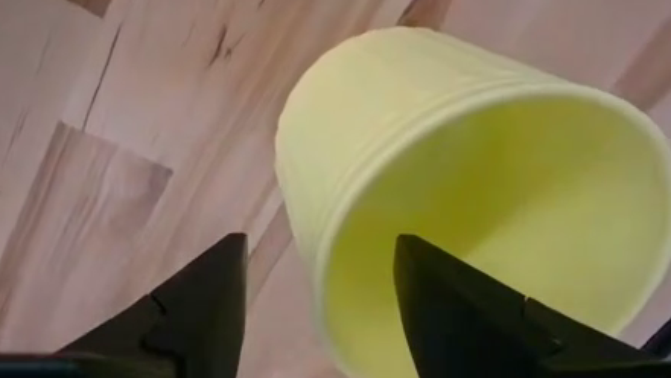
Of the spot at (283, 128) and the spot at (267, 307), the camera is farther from the spot at (267, 307).
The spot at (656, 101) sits 22.1 cm from the camera.
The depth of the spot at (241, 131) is 18.2 cm.
